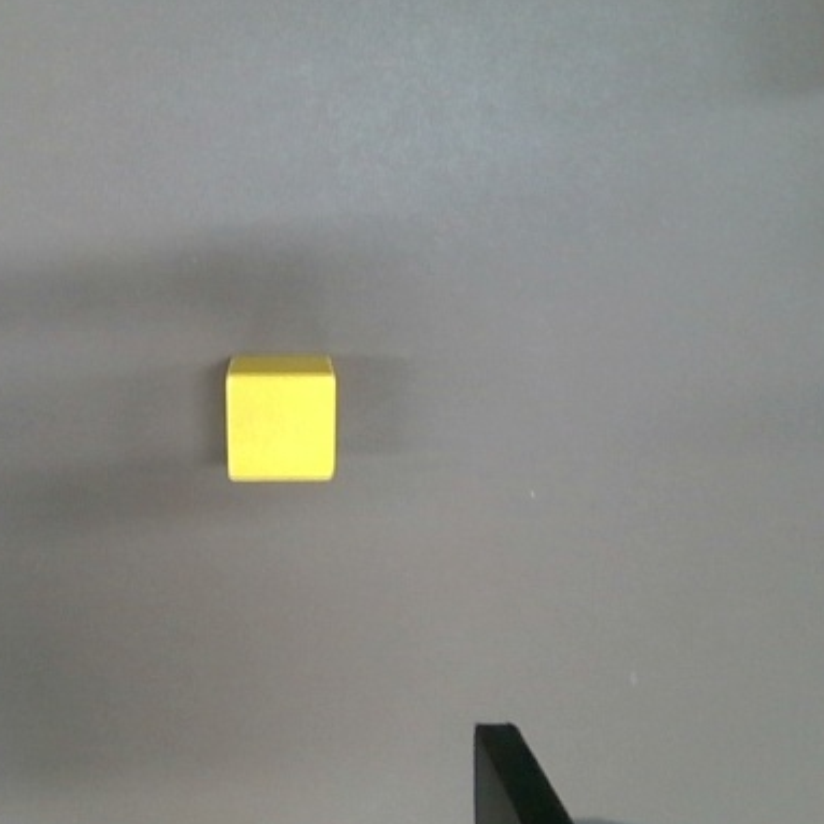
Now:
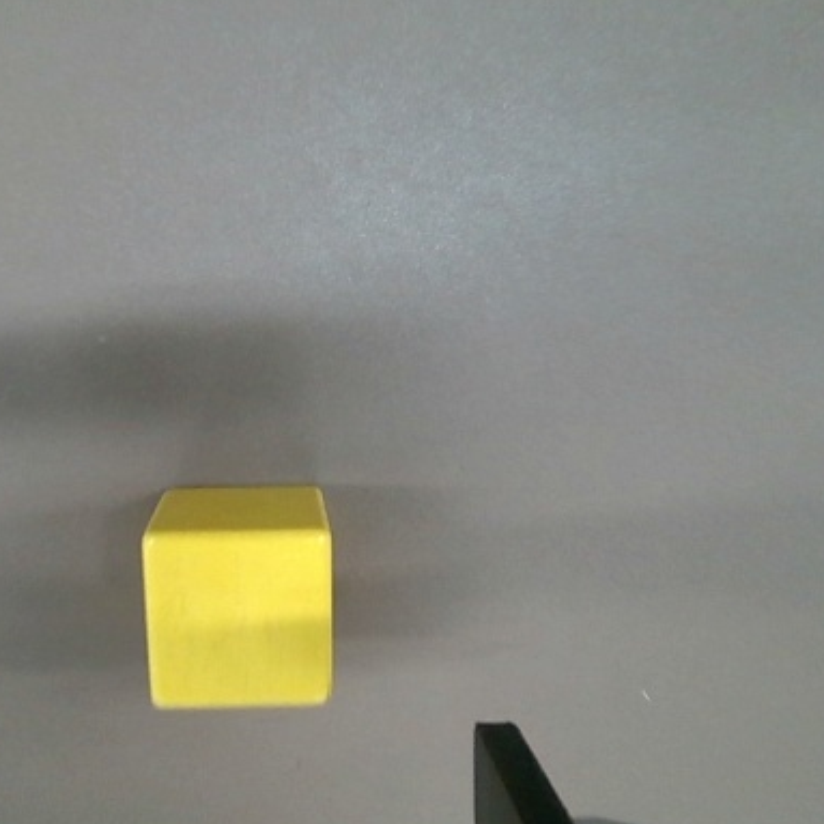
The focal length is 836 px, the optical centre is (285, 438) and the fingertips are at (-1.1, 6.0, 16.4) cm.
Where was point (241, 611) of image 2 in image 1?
[282, 423]
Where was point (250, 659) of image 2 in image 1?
[286, 452]
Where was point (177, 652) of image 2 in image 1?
[244, 447]
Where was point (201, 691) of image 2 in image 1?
[258, 469]
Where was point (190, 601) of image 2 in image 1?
[253, 417]
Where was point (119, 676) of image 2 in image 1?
[204, 470]
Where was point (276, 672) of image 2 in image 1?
[301, 459]
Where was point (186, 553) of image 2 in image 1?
[251, 387]
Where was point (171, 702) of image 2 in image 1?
[239, 476]
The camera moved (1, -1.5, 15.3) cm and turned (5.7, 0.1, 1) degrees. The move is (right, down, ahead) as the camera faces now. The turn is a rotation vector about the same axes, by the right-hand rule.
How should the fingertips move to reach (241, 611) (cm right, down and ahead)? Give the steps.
Same point in image 1: (282, 423)
Lens distortion: small
With the camera's turn undone = (282, 423) rotated by (-5.7, -0.1, -1) degrees = (281, 506)
Parallax in y = 506 - 611 = -105 px
Pixels from centre = 506 - 438 = 68 px
Depth = (focal length × move down - pixels from centre × move ahead) / parallax = (836 × (-1.5) - 68 × 15.3) / (-105) = (-1254 - 1040.4) / (-105) = -2294.4 / (-105) = 21.9 cm
Right of the camera = (x - centre x) × depth / focal length = (241 - 285) × 21.9 / 836 = -1.2 cm
Down from the camera = (y - centre y) × depth / focal length = (611 - 438) × 21.9 / 836 = 4.5 cm
Offset = (right, down, depth) - fingertips = (-1.2, 4.5, 21.9) - (-1.1, 6.0, 16.4) = (-0.1, -1.5, 5.5) cm
Would the fingertips close on that exact spot? no
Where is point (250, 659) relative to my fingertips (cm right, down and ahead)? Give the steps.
Same point in image 1: (286, 452)
Lens distortion: small
With the camera's turn undone = (286, 452) rotated by (-5.7, -0.1, -1) degrees = (286, 536)
Parallax in y = 536 - 659 = -123 px
Pixels from centre = 536 - 438 = 98 px
Depth = (focal length × move down - pixels from centre × move ahead) / parallax = (836 × (-1.5) - 98 × 15.3) / (-123) = (-1254 - 1499.4) / (-123) = -2753.4 / (-123) = 22.4 cm
Right of the camera = (x - centre x) × depth / focal length = (250 - 285) × 22.4 / 836 = -0.9 cm
Down from the camera = (y - centre y) × depth / focal length = (659 - 438) × 22.4 / 836 = 5.9 cm
Offset = (right, down, depth) - fingertips = (-0.9, 5.9, 22.4) - (-1.1, 6.0, 16.4) = (0.2, -0.1, 6.0) cm
Would the fingertips close on that exact spot? no
